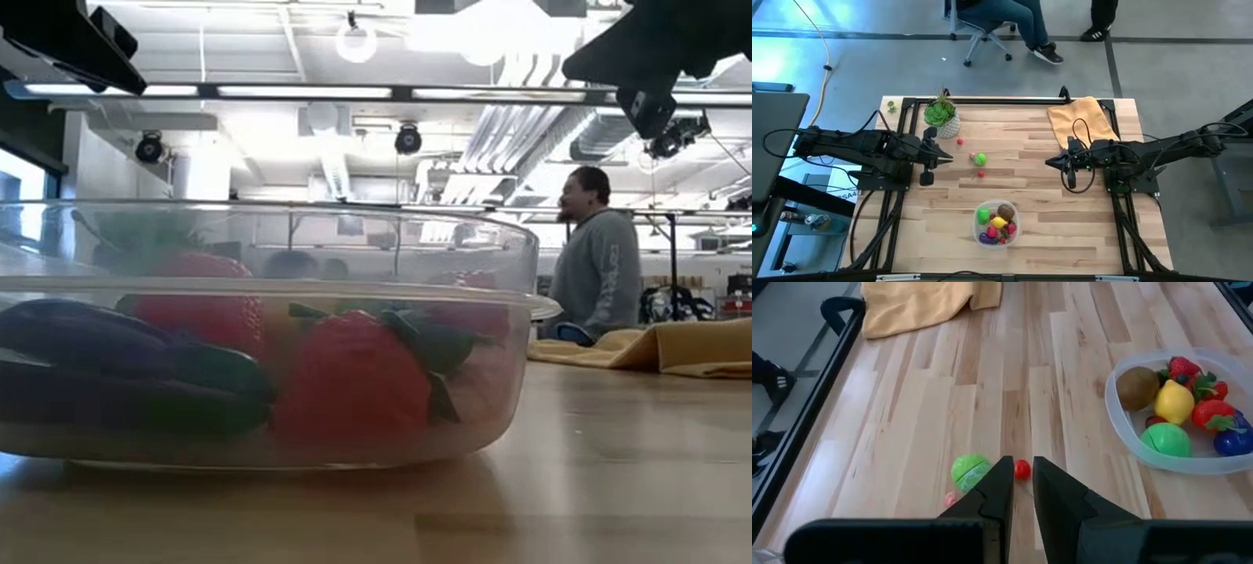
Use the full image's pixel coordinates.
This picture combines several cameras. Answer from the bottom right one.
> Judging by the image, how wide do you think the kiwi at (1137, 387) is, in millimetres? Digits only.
62
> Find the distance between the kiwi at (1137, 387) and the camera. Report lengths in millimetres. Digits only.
317
